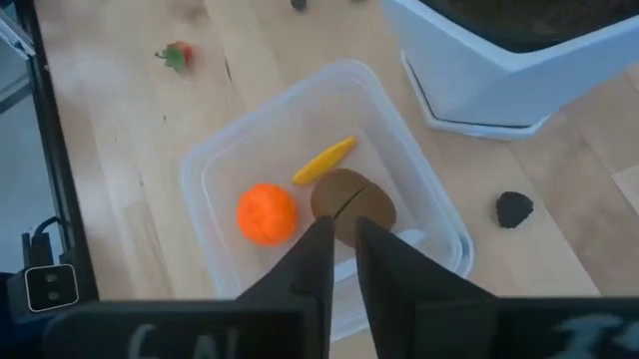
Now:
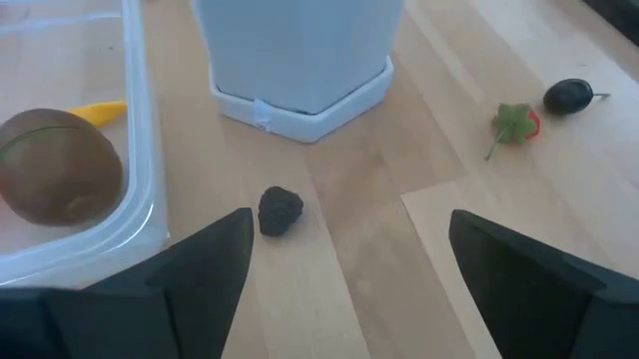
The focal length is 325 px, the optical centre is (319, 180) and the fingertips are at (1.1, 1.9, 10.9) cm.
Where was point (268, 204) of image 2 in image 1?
[506, 208]
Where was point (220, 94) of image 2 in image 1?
[437, 122]
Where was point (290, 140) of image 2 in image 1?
[497, 142]
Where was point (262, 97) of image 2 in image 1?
[481, 123]
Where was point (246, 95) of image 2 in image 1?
[462, 120]
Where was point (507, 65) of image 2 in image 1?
out of view
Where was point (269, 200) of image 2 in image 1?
[507, 206]
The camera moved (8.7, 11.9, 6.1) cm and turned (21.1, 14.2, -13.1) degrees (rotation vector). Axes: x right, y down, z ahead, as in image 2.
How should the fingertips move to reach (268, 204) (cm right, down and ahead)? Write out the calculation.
Match in image 1: (506, 208)
Lens distortion: small
Corrected for the turn = (506, 208) rotated by (-21.1, -14.2, 13.1) degrees = (401, 364)
Disparity in y = 364 − 204 = 160 px
Pixels from centre = 364 − 180 = 184 px
Depth = (focal length × move down − pixels from centre × move ahead) ÷ disparity = (325 × 11.9 − 184 × 6.1) ÷ 160 = (3867.5 − 1122.4) ÷ 160 = 2745.1 ÷ 160 = 17.2 cm
Right of the camera = (x − centre x) × depth ÷ focal length = (268 − 319) × 17.2 ÷ 325 = -2.7 cm
Down from the camera = (y − centre y) × depth ÷ focal length = (204 − 180) × 17.2 ÷ 325 = 1.3 cm
From the fingertips = (right, down, depth) − fingertips = (-2.7, 1.3, 17.2) − (1.1, 1.9, 10.9) = (-3.8, -0.6, 6.3) cm
If I closed now, would that point be between the fingertips? no
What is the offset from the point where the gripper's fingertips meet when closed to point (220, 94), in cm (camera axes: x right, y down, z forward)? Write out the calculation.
Match in image 1: (437, 122)
Lens distortion: small
Corrected for the turn = (437, 122) rotated by (-21.1, -14.2, 13.1) degrees = (349, 261)
Disparity in y = 261 − 94 = 167 px
Pixels from centre = 261 − 180 = 81 px
Depth = (focal length × move down − pixels from centre × move ahead) ÷ disparity = (325 × 11.9 − 81 × 6.1) ÷ 167 = (3867.5 − 494.1) ÷ 167 = 3373.4 ÷ 167 = 20.2 cm
Right of the camera = (x − centre x) × depth ÷ focal length = (220 − 319) × 20.2 ÷ 325 = -6.2 cm
Down from the camera = (y − centre y) × depth ÷ focal length = (94 − 180) × 20.2 ÷ 325 = -5.3 cm
From the fingertips = (right, down, depth) − fingertips = (-6.2, -5.3, 20.2) − (1.1, 1.9, 10.9) = (-7.3, -7.2, 9.3) cm
If I closed now, would that point be between the fingertips? no
